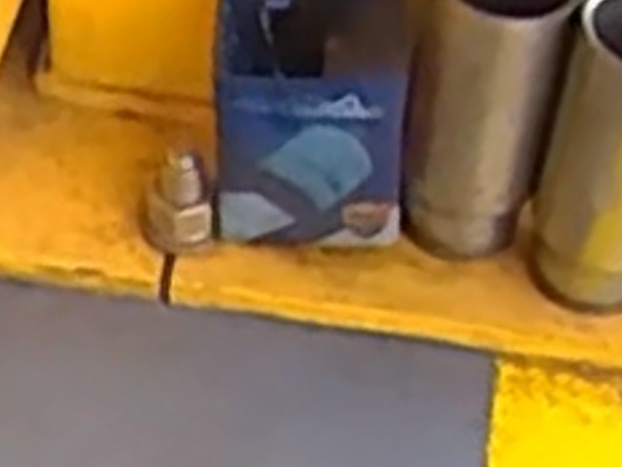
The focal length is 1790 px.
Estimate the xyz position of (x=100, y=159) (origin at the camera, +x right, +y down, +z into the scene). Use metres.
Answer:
(-0.088, -0.031, 0.751)

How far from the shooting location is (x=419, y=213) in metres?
0.717

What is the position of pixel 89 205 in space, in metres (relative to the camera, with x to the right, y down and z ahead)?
(-0.091, -0.012, 0.736)

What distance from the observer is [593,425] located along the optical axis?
69.3cm

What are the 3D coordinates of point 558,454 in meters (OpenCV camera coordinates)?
(0.095, 0.084, 0.682)

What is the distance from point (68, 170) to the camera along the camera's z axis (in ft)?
2.443

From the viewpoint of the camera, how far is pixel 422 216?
2.361 feet

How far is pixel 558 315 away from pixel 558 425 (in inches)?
1.85

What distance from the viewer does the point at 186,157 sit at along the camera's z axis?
71.1cm

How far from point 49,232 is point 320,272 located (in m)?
0.110

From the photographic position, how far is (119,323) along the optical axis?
71.2 centimetres

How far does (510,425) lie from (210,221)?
0.474 ft

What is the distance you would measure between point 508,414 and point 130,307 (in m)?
0.157

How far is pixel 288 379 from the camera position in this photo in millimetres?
696

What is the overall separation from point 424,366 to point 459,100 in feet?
0.346

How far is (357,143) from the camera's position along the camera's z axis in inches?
26.96

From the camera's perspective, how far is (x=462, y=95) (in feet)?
2.241

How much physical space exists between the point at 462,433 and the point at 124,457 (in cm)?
13.0
